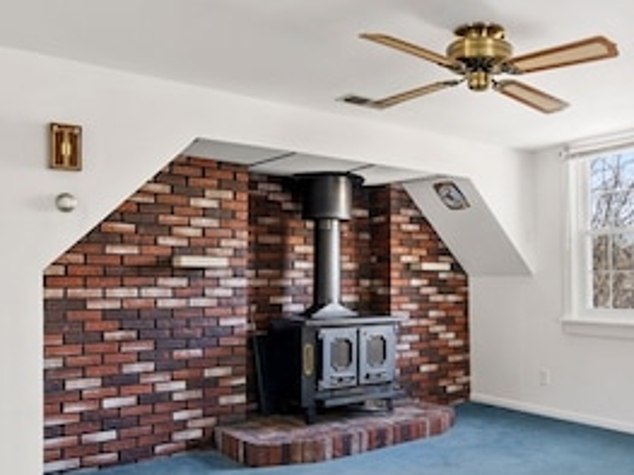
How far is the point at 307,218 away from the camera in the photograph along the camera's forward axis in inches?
217

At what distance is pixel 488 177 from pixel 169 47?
2.80 meters

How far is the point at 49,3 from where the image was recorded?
3.12m

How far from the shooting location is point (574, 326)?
527cm

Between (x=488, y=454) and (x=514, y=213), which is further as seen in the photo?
(x=514, y=213)

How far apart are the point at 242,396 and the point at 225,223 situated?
1.25m

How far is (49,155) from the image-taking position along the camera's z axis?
3765 millimetres

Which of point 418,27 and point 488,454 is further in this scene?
point 488,454

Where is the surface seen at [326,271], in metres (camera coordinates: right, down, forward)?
(0.11, 0.27, 5.44)

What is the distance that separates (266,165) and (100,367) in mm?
1830

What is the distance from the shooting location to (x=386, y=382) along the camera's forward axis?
5.21 meters

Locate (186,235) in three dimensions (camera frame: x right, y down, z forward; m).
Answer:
(-0.84, 0.00, 5.02)

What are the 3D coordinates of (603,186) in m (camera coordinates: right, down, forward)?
(2.28, -0.40, 5.25)

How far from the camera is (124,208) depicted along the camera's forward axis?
4815 mm

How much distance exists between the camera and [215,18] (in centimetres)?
313

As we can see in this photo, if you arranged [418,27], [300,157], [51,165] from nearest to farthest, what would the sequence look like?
[418,27]
[51,165]
[300,157]

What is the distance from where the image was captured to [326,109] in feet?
14.9

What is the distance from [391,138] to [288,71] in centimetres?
129

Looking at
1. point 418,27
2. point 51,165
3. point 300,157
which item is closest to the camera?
point 418,27

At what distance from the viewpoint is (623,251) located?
16.6ft

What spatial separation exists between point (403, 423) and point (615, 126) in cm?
258

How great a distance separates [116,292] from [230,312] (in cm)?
78
